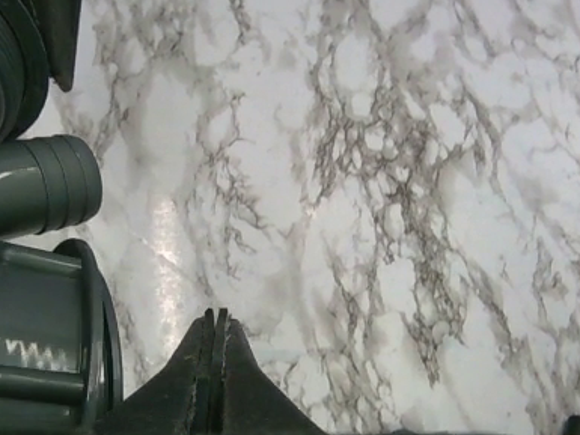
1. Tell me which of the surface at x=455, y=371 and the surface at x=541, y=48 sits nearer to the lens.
the surface at x=455, y=371
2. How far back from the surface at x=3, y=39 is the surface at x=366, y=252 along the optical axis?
~45.2 centimeters
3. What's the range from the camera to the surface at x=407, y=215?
~61.6 centimeters
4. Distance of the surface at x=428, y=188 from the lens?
~63.8 centimeters
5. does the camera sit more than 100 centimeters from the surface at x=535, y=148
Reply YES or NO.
NO
